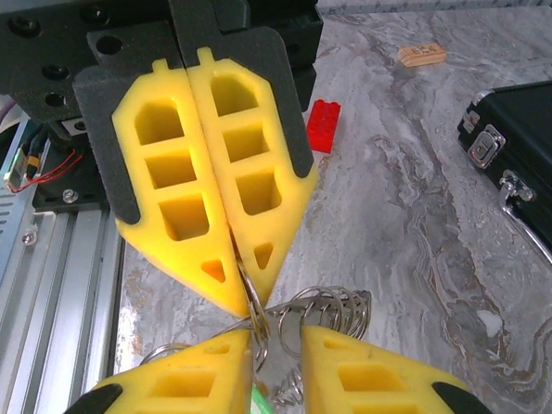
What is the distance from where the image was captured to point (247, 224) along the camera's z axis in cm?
9.0

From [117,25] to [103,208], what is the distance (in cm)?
28.5

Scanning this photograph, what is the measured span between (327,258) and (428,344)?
10.3cm

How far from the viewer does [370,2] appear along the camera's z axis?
643 millimetres

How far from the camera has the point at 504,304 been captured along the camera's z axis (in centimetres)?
29.8

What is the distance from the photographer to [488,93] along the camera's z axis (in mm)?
363

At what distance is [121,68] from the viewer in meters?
0.088

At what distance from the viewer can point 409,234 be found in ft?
1.106

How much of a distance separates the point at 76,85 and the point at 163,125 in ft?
0.070

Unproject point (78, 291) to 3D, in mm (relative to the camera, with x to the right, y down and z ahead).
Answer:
(-162, 69, 293)

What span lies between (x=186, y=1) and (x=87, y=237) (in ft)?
0.950

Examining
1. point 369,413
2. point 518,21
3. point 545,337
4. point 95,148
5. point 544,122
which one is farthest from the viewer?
point 518,21

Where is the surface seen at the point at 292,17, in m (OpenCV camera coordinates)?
(0.006, -0.066, 0.126)

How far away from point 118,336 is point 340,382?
0.833 ft

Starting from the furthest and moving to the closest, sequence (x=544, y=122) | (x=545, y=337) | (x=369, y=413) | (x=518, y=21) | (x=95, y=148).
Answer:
(x=518, y=21), (x=544, y=122), (x=545, y=337), (x=95, y=148), (x=369, y=413)

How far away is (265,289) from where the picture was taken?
92mm

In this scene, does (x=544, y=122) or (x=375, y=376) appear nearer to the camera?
(x=375, y=376)

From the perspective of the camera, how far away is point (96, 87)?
8.5 cm

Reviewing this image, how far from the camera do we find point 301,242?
1.078 feet

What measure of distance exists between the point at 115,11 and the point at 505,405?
319 mm

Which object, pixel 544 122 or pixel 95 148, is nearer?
pixel 95 148

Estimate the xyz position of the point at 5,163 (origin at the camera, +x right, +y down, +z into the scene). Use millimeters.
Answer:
(-286, -46, 377)

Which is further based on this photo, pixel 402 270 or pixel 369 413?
pixel 402 270
